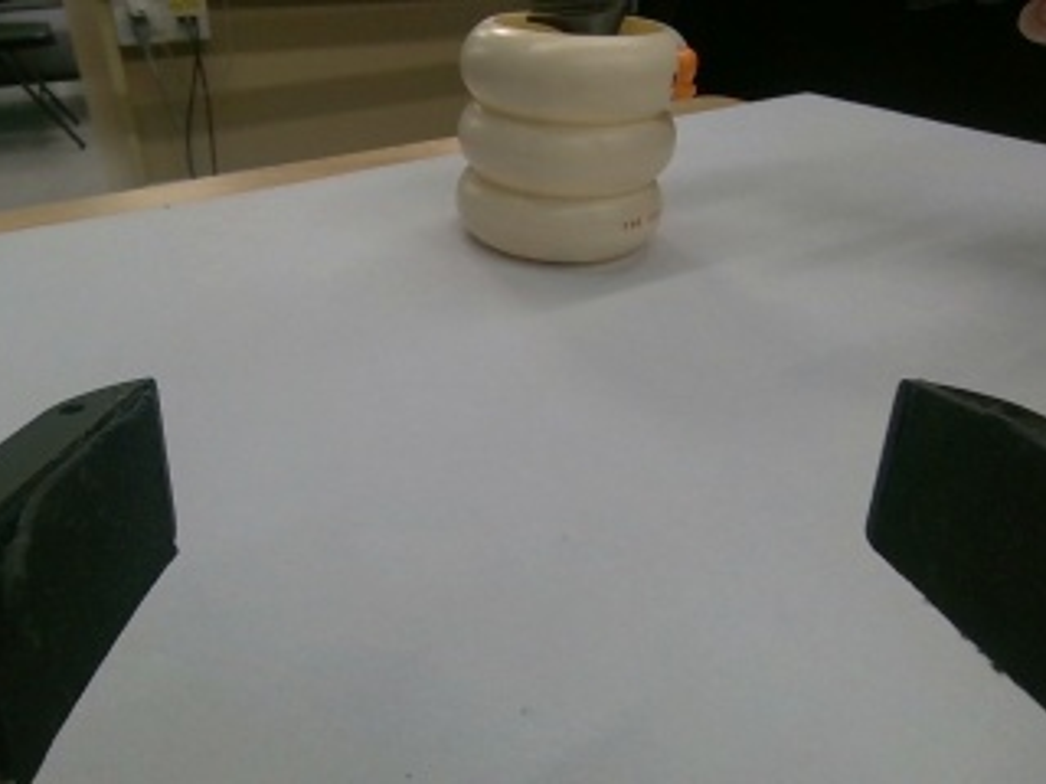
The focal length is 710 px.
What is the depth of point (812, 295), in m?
0.320
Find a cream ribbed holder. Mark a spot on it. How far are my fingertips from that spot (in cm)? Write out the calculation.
Where the fingertips would meet: at (507, 405), depth ≈ 11.2 cm
Cream ribbed holder: at (567, 129), depth ≈ 30.2 cm
Ahead = object depth - fingertip depth = 30.2 - 11.2 = 19.0 cm
Right of the fingertips ≈ 4.2 cm
Down from the fingertips ≈ -11.5 cm
Distance = √(ahead² + right² + down²) = √(19.0² + 4.2² + (-11.5)²) = 22.6 cm
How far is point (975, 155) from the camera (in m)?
0.506
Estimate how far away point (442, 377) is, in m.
0.260
